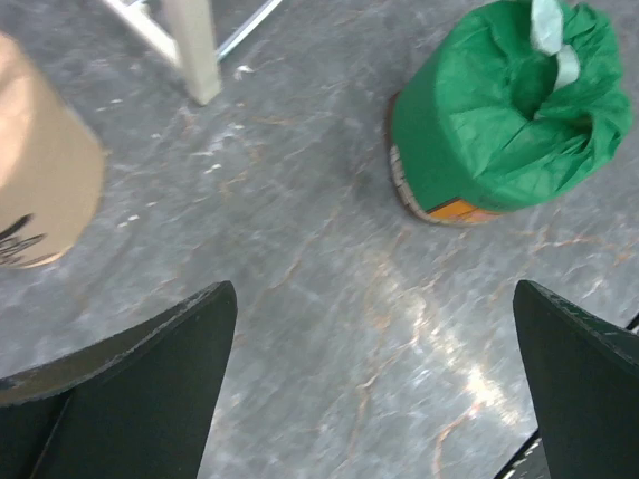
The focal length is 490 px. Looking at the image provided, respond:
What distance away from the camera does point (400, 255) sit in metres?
0.339

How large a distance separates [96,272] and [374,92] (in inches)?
8.72

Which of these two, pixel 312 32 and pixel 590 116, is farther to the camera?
pixel 312 32

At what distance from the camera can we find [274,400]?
316 mm

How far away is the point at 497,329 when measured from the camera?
340 mm

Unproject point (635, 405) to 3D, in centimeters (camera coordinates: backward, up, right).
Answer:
(-7.4, -2.8, 5.2)

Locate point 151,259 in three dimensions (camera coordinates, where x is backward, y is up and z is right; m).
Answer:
(-0.319, -0.013, -0.104)

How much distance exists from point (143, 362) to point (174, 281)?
23.2 cm

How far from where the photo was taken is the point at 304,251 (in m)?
0.331

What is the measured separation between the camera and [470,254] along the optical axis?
13.58 inches

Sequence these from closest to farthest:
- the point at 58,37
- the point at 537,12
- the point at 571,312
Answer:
the point at 571,312, the point at 537,12, the point at 58,37

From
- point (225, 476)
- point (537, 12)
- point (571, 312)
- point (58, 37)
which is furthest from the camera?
point (58, 37)

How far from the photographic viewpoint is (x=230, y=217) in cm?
32.8

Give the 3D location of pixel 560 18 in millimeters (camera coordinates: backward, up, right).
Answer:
(-213, 104, 113)

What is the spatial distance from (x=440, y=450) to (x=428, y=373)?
52 mm

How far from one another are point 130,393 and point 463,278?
0.287 meters

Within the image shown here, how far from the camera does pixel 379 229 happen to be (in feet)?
1.112

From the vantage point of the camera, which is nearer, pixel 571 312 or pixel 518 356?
pixel 571 312

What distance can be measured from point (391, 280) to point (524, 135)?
14.2cm

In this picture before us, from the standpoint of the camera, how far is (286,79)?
1.133 ft

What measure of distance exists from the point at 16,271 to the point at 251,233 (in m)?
0.137

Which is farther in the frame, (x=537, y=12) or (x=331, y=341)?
(x=331, y=341)

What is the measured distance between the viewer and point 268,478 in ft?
1.014
